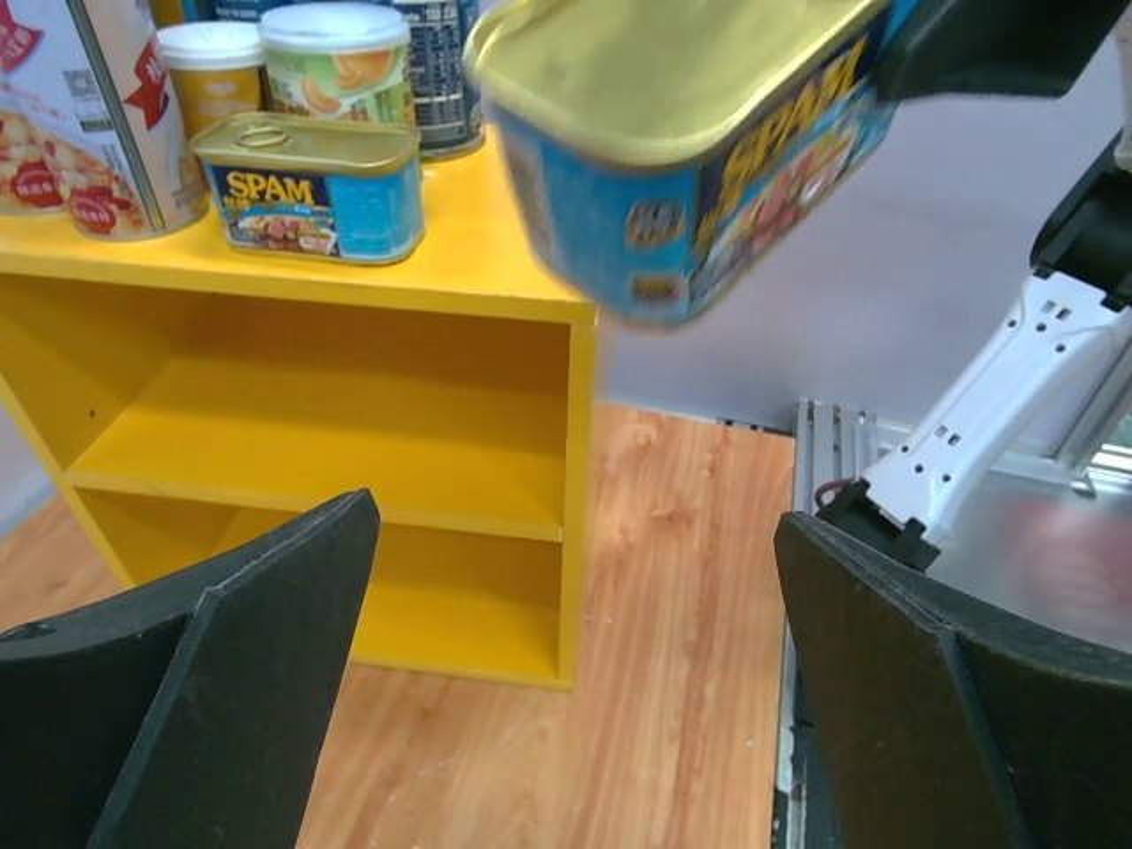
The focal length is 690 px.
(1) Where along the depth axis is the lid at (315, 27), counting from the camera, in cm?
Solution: Maybe 33.0 centimeters.
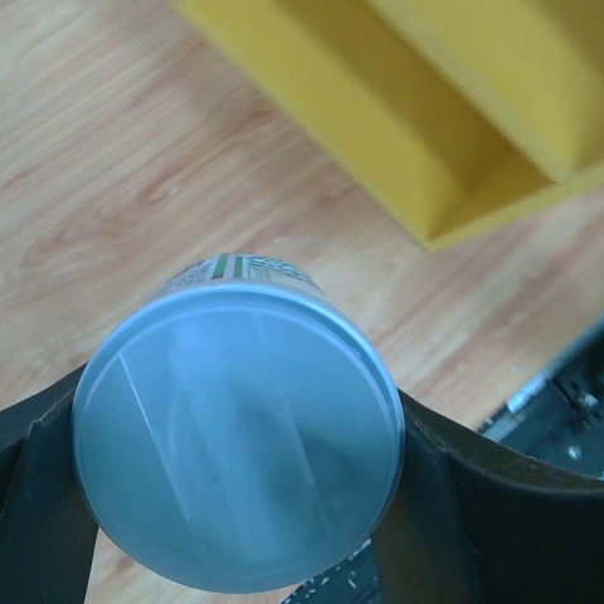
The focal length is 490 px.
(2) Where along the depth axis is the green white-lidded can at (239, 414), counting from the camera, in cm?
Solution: Maybe 9.3 centimeters.
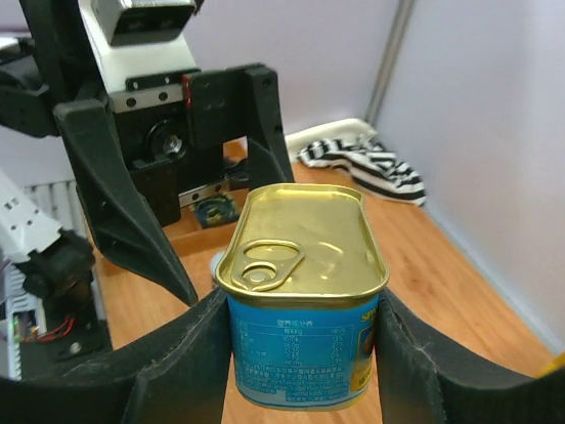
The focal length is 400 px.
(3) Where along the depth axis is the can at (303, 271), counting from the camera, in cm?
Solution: Maybe 12.9 centimeters.
